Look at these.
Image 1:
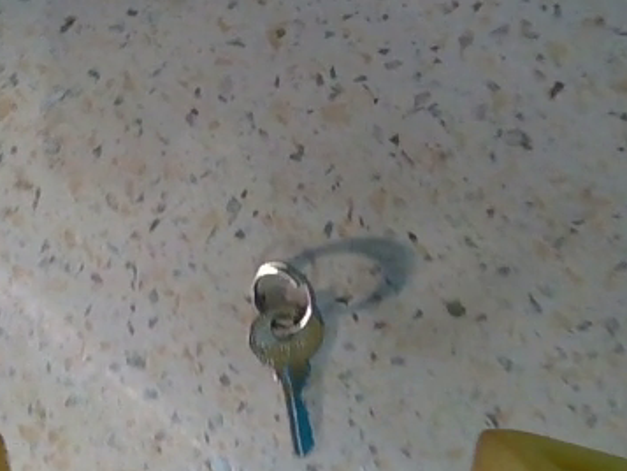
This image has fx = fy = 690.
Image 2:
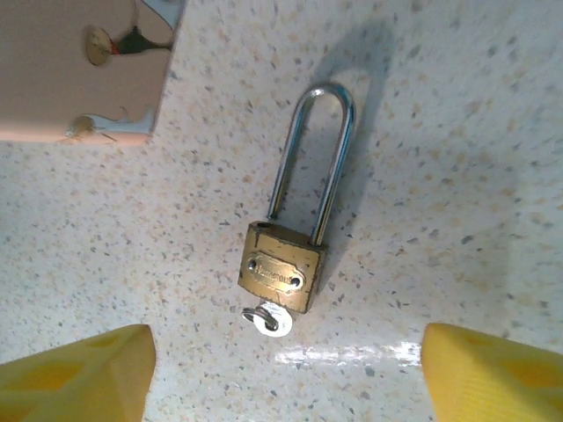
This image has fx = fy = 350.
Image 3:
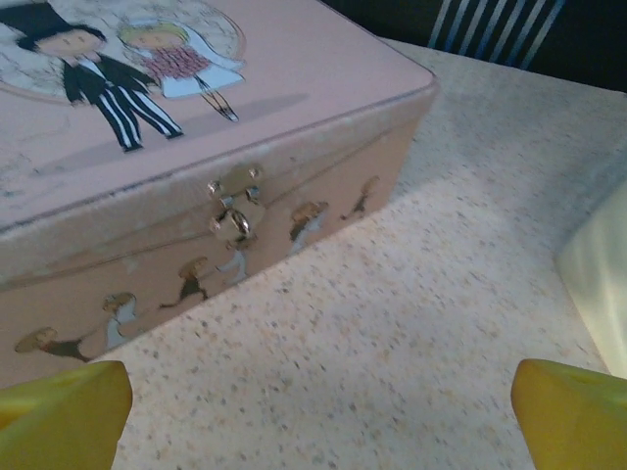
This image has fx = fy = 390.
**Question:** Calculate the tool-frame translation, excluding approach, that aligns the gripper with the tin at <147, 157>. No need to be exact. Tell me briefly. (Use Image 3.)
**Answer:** Go 6 cm to the left and 4 cm up.

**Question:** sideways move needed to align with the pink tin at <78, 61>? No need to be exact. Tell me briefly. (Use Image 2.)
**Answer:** About 7 cm to the left.

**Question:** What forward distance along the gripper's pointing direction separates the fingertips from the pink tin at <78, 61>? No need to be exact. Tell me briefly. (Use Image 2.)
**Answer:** Roughly 6 cm.

